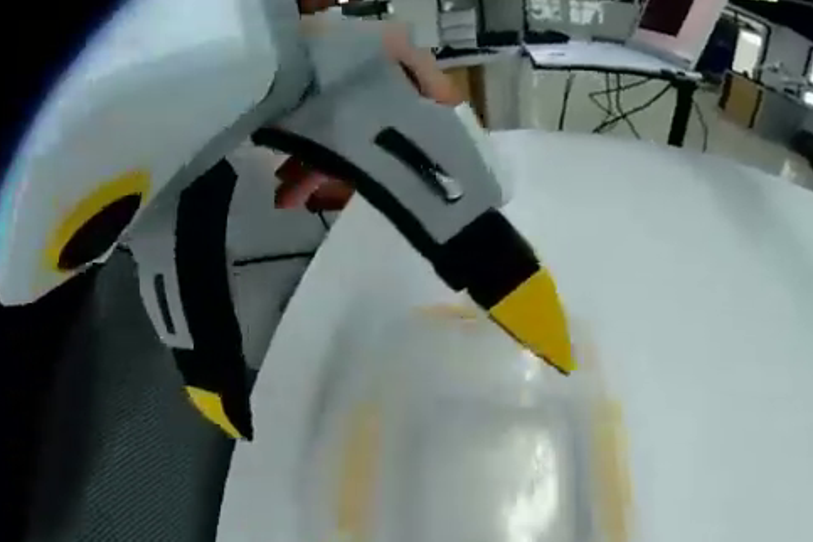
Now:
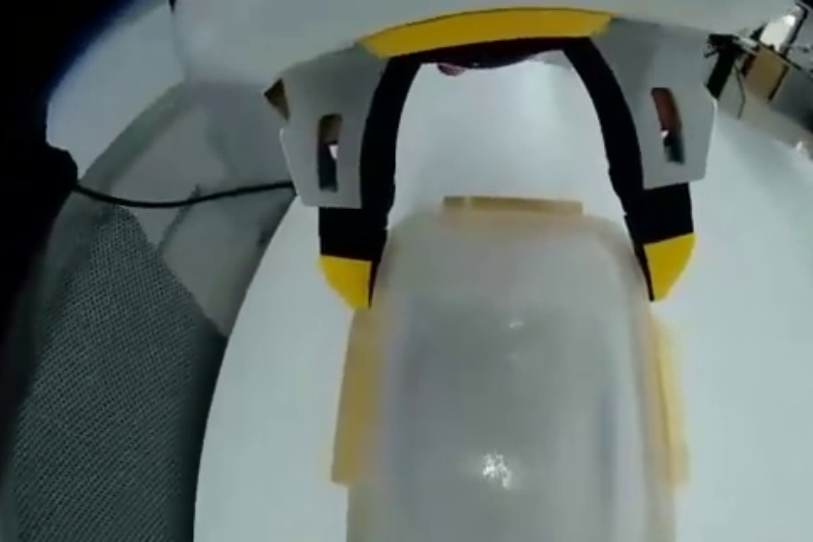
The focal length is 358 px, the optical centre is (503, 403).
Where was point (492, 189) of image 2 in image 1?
hidden
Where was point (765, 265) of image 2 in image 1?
[720, 279]
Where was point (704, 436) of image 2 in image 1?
[661, 432]
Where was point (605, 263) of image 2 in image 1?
hidden
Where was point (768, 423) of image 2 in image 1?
[729, 416]
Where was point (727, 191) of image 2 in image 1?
[683, 220]
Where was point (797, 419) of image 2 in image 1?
[762, 411]
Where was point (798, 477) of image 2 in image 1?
[770, 464]
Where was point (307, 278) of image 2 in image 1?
[321, 328]
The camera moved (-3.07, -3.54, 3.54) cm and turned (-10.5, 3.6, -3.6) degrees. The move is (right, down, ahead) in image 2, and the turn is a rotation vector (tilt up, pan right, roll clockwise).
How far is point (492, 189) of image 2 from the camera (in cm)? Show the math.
Match in image 1: hidden, so can't triangulate
Depth by eye: about 23.6 cm
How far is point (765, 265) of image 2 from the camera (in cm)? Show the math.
Match in image 1: (720, 279)
Lens distortion: too large to triangulate
Depth by eye: about 23.5 cm
